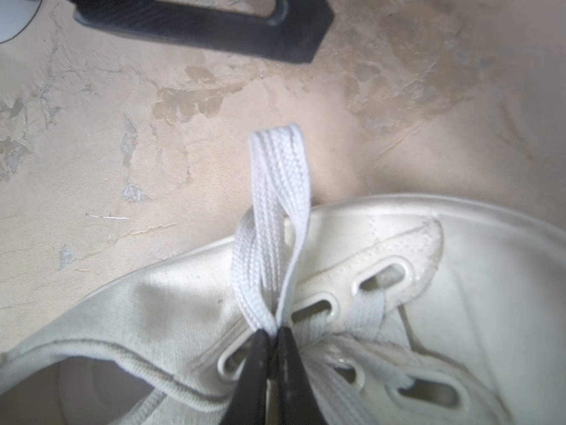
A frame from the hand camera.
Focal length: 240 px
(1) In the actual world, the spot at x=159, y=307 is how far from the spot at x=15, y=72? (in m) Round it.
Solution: Approx. 0.29 metres.
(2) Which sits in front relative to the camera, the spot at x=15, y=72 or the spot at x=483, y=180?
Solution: The spot at x=483, y=180.
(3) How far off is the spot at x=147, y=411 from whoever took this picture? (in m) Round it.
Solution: Approx. 0.08 metres.
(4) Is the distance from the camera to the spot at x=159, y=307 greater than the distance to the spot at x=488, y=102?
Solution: No.
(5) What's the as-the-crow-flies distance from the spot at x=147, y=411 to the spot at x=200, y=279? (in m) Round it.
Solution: Approx. 0.05 metres.
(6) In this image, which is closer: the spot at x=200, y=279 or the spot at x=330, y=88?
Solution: The spot at x=200, y=279.
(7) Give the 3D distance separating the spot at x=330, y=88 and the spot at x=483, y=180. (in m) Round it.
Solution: Approx. 0.10 metres.
